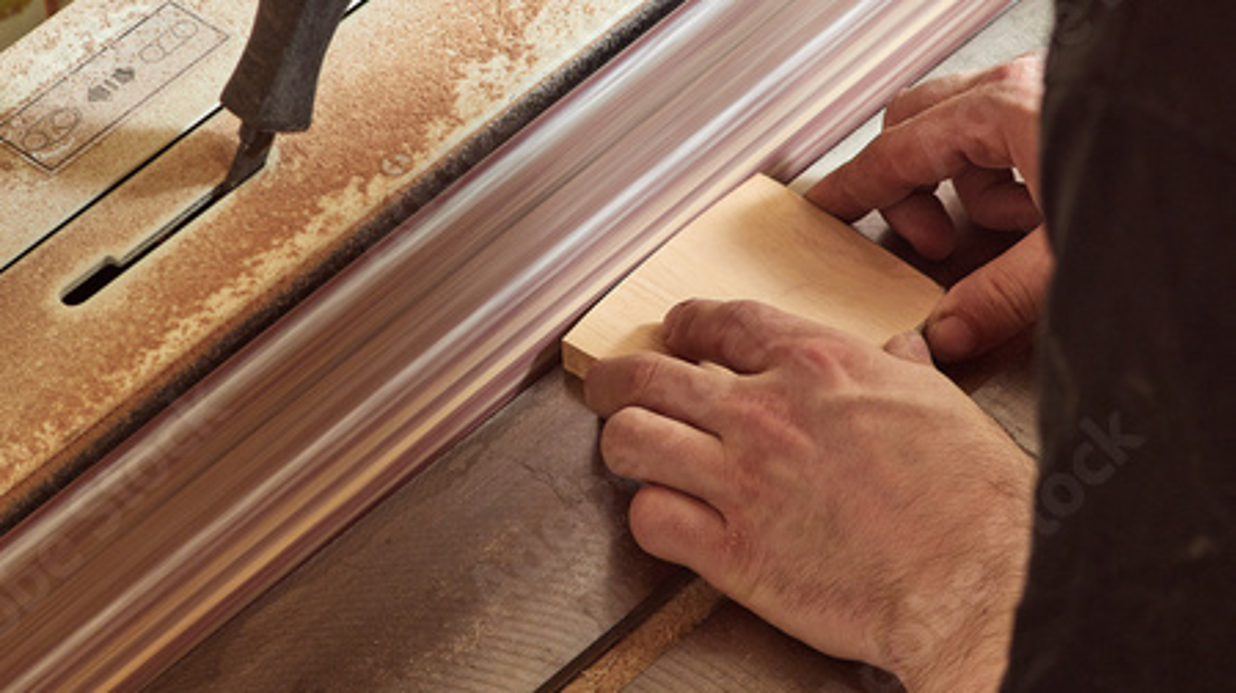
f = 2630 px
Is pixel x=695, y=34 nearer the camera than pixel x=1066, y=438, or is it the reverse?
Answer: pixel x=1066, y=438
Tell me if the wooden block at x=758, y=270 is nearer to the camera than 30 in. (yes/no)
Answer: no
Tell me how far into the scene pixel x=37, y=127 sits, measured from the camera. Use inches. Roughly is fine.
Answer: 36
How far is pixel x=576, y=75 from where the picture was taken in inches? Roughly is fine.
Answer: 37
